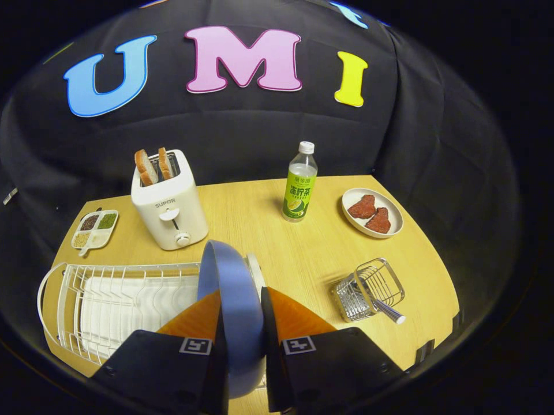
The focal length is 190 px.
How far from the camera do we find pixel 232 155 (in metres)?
0.542

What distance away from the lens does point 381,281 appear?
1.078ft

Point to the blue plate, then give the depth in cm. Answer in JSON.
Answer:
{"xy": [231, 300], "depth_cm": 9.9}

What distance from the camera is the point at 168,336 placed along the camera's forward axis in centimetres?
5.5

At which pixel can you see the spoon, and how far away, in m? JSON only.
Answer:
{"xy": [381, 308], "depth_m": 0.196}

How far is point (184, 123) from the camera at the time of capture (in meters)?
0.409

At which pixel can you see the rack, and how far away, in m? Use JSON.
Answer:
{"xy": [104, 300], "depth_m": 0.201}

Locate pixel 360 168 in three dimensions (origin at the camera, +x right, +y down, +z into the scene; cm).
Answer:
(41.8, -22.2, 84.8)

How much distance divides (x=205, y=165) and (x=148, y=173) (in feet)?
0.889

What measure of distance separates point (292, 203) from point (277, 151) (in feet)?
0.889

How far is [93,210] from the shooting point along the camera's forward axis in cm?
37.3

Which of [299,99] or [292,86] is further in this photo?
[299,99]

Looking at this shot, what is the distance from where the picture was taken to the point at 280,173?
2.183 ft

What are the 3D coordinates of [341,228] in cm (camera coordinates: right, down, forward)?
(16.3, 5.8, 45.1)

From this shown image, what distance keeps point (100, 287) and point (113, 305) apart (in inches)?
2.25

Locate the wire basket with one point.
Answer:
(370,288)

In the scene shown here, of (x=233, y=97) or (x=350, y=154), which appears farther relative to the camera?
(x=350, y=154)

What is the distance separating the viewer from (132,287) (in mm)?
246

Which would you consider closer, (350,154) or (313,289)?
(313,289)

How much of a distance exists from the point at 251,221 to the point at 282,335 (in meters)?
0.381

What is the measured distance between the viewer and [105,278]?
0.235 m
